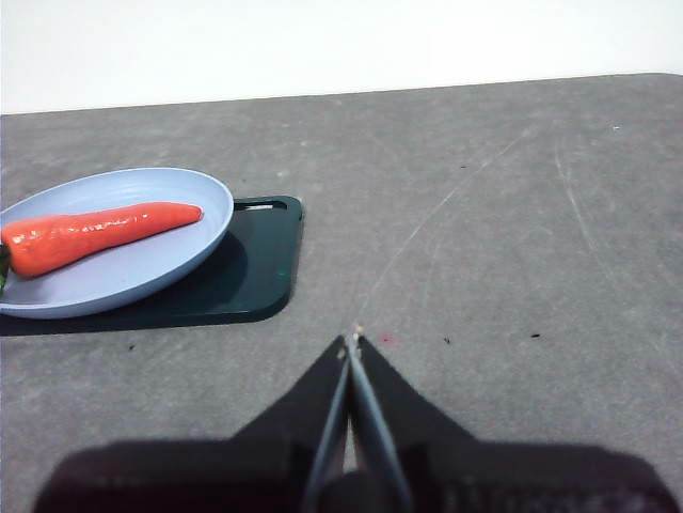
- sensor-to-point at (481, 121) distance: 59 cm
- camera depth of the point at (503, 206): 42 cm
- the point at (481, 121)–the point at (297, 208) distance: 30 cm
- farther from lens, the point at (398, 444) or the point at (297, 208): the point at (297, 208)
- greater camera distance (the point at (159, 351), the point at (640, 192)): the point at (640, 192)
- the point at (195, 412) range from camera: 26 cm
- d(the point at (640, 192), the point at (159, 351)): 41 cm
